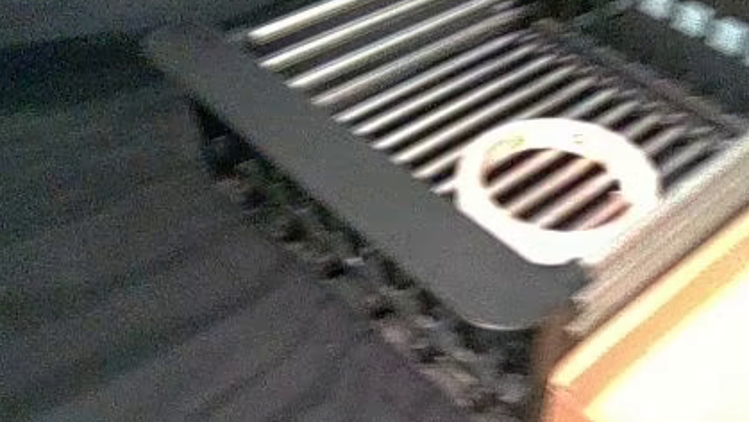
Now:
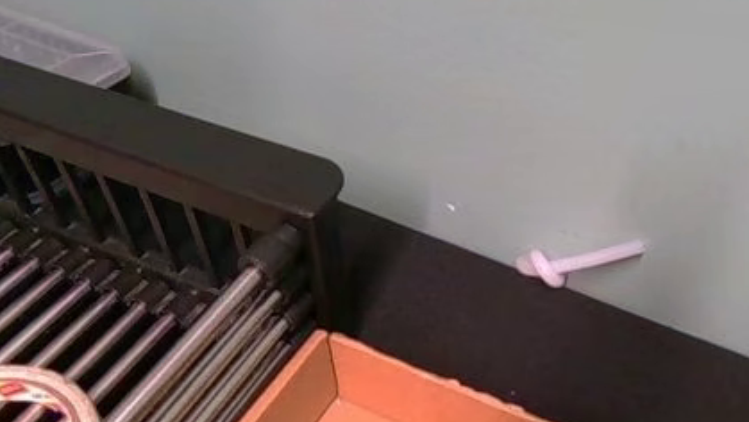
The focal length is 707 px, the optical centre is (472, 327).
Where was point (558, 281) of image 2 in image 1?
out of view
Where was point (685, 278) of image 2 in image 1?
out of view
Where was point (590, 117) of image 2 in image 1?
out of view
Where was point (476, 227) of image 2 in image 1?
out of view
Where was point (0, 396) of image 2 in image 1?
[564, 144]
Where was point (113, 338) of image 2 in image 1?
[636, 131]
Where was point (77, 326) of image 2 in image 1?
[609, 116]
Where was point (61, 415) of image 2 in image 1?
[603, 170]
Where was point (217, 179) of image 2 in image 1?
out of view
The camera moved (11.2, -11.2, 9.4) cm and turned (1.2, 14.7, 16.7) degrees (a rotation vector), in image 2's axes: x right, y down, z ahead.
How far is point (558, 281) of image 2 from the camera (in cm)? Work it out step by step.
Same point in image 1: out of view, so can't triangulate
Estimated depth ≈ 34.6 cm
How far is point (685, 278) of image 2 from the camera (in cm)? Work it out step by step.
Same point in image 1: out of view, so can't triangulate
Estimated depth ≈ 32.2 cm
